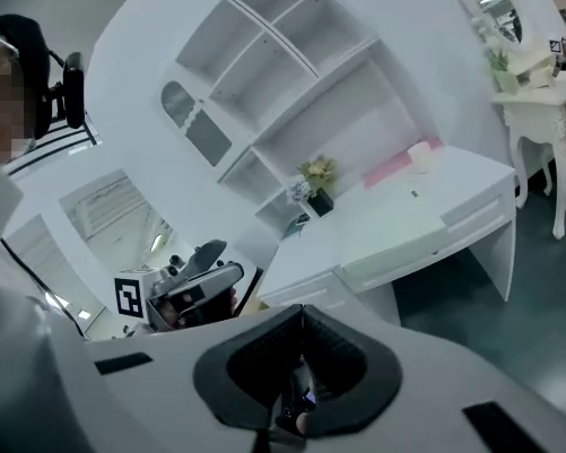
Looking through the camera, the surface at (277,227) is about 103.0 cm away.
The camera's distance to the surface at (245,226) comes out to 130.1 cm.
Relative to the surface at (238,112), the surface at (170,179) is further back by 49.5 cm.
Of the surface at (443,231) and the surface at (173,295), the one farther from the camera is the surface at (443,231).
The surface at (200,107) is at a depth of 68.1 cm.
